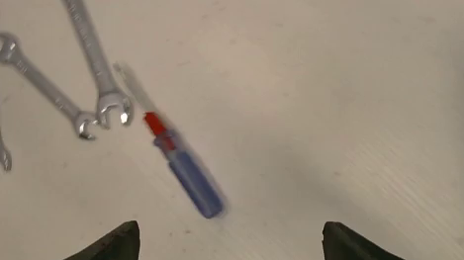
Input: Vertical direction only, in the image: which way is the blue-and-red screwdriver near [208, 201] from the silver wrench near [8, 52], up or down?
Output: down
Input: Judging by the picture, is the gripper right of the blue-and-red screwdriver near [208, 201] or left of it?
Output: right
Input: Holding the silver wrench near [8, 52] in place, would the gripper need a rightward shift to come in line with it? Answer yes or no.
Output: no
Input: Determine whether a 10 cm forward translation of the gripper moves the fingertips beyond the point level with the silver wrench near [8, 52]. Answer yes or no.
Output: no
